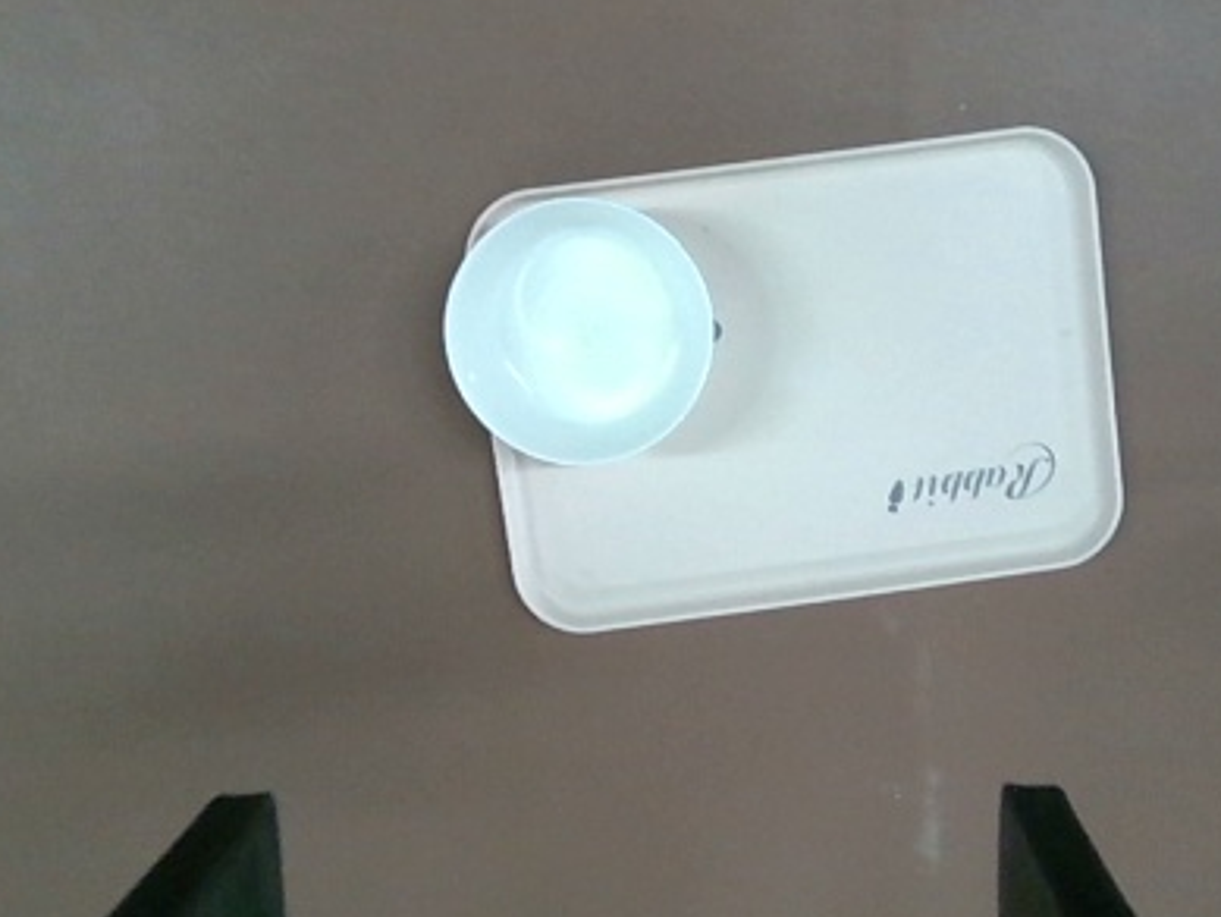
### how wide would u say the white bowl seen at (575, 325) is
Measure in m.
0.120 meters

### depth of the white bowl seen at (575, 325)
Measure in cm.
57.7 centimeters

